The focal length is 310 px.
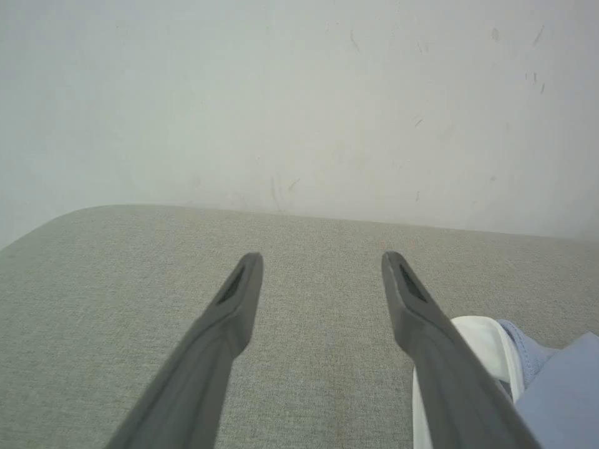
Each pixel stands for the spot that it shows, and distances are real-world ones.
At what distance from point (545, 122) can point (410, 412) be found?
507 mm

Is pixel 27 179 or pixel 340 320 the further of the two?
pixel 27 179

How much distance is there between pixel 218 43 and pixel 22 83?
1.186ft

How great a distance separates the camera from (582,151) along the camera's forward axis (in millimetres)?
464

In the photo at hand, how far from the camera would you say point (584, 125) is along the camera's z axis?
0.439 meters

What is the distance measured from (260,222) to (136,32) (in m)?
0.356

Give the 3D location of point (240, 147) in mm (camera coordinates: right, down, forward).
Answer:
(-106, -139, 565)

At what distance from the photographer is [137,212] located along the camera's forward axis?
0.452 m

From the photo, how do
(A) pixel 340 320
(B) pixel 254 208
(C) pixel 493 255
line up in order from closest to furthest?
(A) pixel 340 320
(C) pixel 493 255
(B) pixel 254 208

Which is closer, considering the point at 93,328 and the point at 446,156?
the point at 93,328

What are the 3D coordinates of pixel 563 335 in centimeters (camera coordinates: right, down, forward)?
(22.4, 9.5, 23.6)

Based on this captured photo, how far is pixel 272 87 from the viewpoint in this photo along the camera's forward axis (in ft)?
1.629

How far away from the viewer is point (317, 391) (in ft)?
0.670

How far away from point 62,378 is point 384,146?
1.609 feet

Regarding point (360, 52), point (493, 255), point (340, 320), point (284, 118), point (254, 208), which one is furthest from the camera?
point (254, 208)

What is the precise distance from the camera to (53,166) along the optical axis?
637 millimetres

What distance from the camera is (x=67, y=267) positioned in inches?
13.09

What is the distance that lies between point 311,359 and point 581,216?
0.620 metres

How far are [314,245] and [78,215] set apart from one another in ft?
1.076

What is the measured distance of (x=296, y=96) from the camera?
0.498 metres

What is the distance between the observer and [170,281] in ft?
1.007

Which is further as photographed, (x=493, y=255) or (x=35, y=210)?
(x=35, y=210)

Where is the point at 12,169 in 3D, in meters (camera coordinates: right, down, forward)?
(-0.575, -0.110, 0.652)
